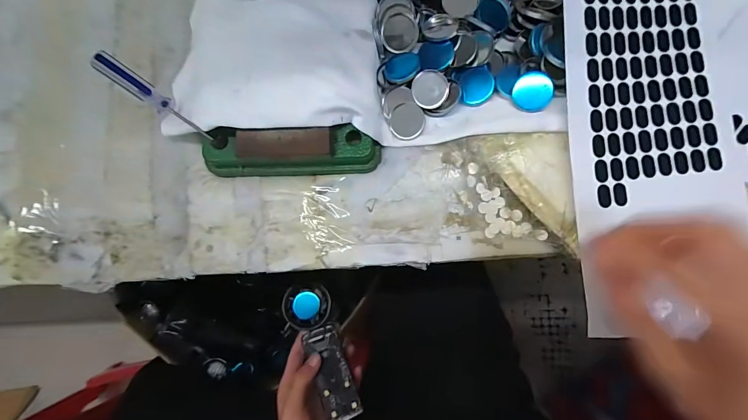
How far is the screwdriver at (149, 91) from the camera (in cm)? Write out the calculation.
Edges: (93, 55), (214, 139)
Actual size across the view: about 11.2 cm
Size in pixels = sqrt((214 - 93)^2 + (139 - 55)^2) = 147 px
Focal length: about 340 px
Distance = focal length * actual size / size in pixels = 340 * 11.2 / 147 = 25.9 cm
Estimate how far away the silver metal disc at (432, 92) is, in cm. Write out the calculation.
Edges: (430, 69), (430, 109)
Actual size across the view: about 3.4 cm
Size in pixels = 109 - 69 = 40 px
Distance = focal length * actual size / size in pixels = 340 * 3.4 / 40 = 28.9 cm
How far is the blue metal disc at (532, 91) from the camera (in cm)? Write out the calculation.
Edges: (511, 92), (554, 92)
Actual size across the view: about 3.5 cm
Size in pixels = 554 - 511 = 43 px
Distance = focal length * actual size / size in pixels = 340 * 3.5 / 43 = 27.7 cm
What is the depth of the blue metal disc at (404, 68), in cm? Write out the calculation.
Edges: (383, 68), (420, 68)
Actual size across the view: about 3.3 cm
Size in pixels = 420 - 383 = 37 px
Distance = focal length * actual size / size in pixels = 340 * 3.3 / 37 = 30.3 cm
